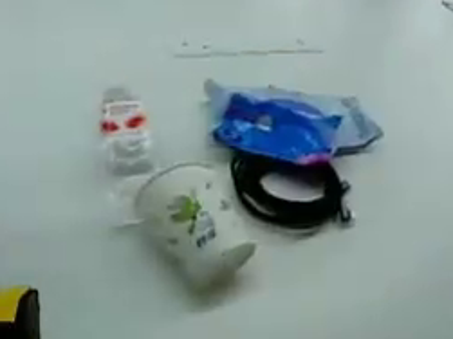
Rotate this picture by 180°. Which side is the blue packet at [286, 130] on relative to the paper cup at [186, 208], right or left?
Left
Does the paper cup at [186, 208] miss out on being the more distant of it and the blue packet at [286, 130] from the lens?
Yes
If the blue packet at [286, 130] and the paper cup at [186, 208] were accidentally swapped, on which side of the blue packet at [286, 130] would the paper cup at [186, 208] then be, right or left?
Right
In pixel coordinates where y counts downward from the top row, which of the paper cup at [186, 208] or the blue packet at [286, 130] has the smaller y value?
The blue packet
